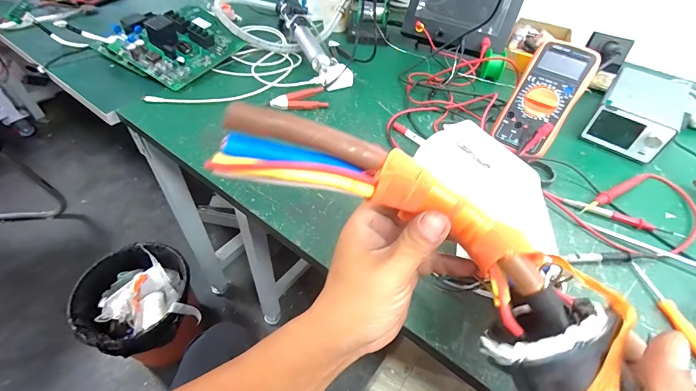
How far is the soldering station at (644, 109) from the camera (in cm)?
52.8
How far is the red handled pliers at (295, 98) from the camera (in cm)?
54.6
